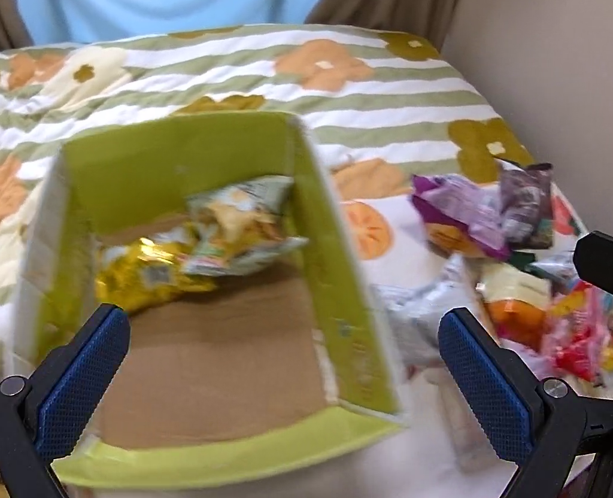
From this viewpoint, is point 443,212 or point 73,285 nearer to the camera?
point 73,285

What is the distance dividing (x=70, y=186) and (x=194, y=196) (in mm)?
137

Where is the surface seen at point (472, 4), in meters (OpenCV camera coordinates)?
(0.633, -0.870, 1.035)

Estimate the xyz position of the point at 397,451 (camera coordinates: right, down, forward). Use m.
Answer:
(0.085, 0.188, 0.297)

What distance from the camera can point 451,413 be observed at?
1.038ft

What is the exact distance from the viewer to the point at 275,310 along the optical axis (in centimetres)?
35.7

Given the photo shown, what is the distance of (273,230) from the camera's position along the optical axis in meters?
0.325

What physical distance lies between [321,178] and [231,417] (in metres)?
0.220

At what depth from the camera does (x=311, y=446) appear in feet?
0.689

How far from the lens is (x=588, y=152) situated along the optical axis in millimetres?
777

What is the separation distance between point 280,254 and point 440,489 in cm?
27.3

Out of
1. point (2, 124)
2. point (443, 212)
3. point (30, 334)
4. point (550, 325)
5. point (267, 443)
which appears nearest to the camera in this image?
point (30, 334)

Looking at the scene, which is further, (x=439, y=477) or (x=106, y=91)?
(x=106, y=91)

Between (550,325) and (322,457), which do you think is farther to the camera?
(550,325)

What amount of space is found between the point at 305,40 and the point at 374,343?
1.046 metres

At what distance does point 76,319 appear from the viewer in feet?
0.928

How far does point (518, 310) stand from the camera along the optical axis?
338mm

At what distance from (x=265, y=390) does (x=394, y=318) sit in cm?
12.9

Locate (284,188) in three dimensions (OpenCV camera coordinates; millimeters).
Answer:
(-23, -61, 369)

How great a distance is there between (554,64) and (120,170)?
3.721ft

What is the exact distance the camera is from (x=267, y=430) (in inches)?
11.32

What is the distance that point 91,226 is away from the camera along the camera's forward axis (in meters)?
0.352

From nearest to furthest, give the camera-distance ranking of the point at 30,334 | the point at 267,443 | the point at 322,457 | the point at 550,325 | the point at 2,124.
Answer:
the point at 322,457
the point at 30,334
the point at 267,443
the point at 550,325
the point at 2,124
